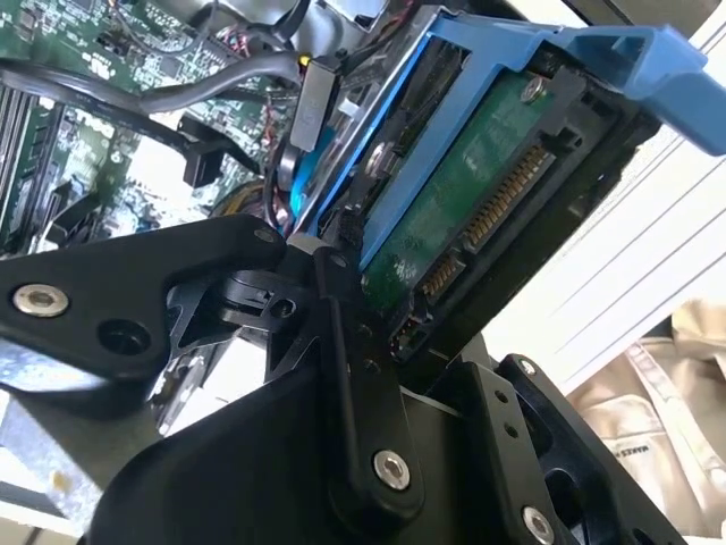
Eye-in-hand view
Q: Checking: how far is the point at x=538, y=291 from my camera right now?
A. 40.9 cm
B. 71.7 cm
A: A
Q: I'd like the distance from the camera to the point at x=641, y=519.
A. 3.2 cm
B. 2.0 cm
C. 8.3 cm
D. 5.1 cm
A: C
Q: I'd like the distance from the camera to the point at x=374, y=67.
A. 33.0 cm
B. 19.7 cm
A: B
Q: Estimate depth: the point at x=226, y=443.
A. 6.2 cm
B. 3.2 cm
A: A
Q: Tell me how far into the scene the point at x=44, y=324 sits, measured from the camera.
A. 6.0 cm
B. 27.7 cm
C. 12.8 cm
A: A
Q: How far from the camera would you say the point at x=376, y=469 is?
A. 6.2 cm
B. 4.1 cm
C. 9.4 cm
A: A
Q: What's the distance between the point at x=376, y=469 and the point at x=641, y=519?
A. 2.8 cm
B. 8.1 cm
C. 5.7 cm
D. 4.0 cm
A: C
